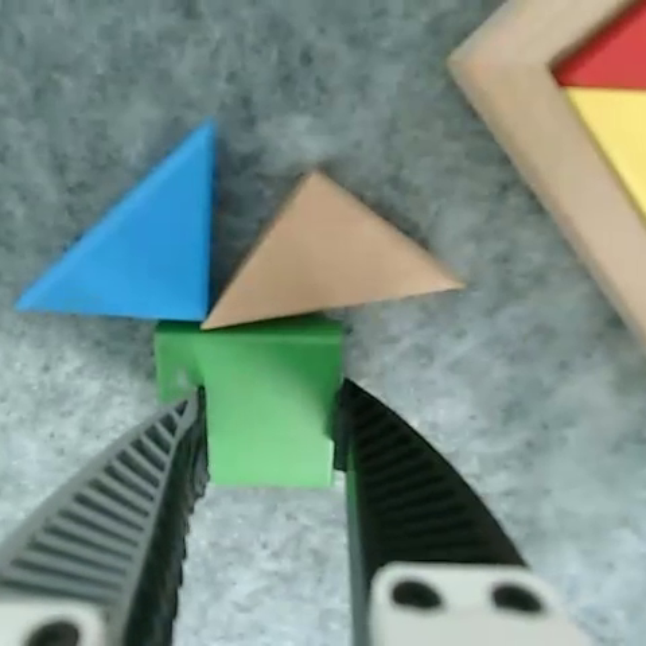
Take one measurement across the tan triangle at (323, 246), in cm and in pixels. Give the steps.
Actual span ≈ 2.2 cm
Endpoints: (312, 173), (333, 308)
Span in the image = √((333 - 312)² + (308 - 173)²) = 137 px
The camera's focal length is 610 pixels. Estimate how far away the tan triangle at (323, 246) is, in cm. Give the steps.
Depth = focal length × actual span / span in the image = 610 × 2.2 / 137 = 9.8 cm
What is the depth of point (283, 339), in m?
0.106
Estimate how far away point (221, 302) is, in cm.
9.9
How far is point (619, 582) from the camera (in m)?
0.148
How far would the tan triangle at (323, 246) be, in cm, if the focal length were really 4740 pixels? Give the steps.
Depth = focal length × actual span / span in the image = 4740 × 2.2 / 137 = 76.1 cm
